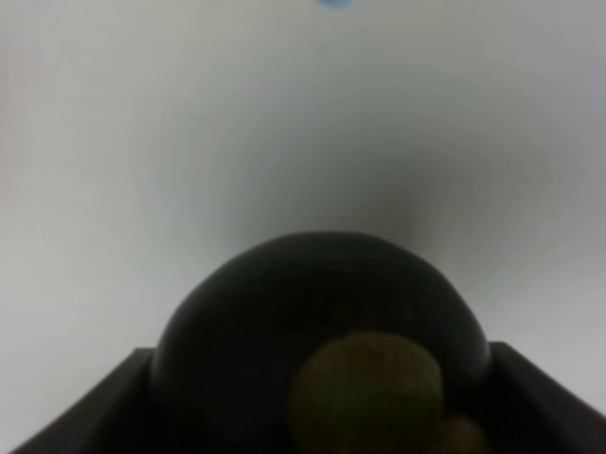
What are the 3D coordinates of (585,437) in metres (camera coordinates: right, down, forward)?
(0.047, 0.034, 0.095)

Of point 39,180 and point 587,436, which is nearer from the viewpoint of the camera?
point 587,436

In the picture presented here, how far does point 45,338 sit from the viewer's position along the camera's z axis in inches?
6.73

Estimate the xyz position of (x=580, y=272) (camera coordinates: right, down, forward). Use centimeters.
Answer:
(7.7, 1.2, 16.0)

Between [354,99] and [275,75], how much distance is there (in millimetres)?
20

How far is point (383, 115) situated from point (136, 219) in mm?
71

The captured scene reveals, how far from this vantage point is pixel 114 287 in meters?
0.163

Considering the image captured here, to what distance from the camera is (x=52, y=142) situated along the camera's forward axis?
0.473ft

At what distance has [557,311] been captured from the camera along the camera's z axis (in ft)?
0.543

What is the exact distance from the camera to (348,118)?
0.141 meters

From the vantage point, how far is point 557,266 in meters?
0.159

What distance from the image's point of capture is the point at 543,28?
0.131 m

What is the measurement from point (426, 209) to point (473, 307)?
3.5cm

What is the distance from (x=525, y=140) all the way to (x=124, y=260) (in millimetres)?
111

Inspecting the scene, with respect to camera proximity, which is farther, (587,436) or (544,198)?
(544,198)

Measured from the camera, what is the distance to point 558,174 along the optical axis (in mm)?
147

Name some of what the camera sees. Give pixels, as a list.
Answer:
- bottle (285,323)

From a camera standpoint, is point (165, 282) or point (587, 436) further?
point (165, 282)
